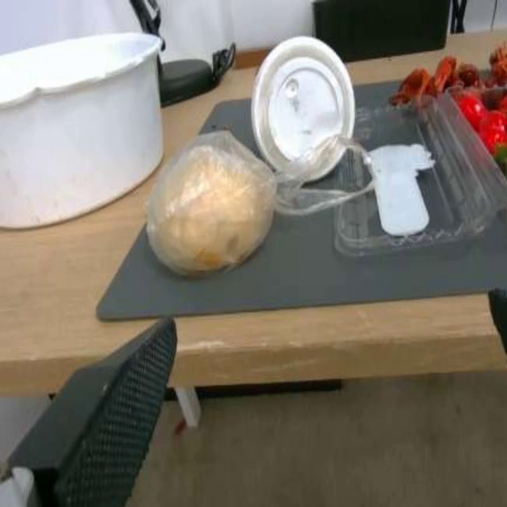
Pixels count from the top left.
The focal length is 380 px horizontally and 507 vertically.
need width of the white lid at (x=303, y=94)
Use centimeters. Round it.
9 centimeters
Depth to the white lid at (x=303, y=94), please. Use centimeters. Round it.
32 centimeters
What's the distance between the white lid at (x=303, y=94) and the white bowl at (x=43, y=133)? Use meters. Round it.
0.21 meters
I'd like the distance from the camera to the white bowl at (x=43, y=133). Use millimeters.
307 millimeters
